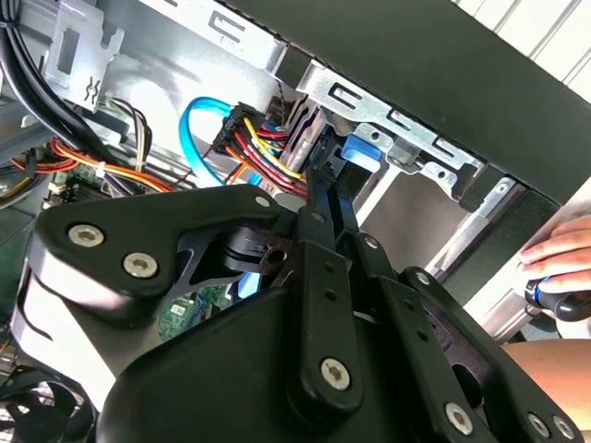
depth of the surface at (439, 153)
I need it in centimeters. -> Approx. 14.6 cm
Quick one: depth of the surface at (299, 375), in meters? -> Approx. 0.063 m
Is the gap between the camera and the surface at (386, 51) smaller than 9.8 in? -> Yes
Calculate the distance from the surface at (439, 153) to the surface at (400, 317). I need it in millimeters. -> Approx. 83 mm
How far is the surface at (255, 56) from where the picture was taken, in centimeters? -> Approx. 12.6 cm
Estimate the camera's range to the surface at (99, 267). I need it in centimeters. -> Approx. 6.6 cm
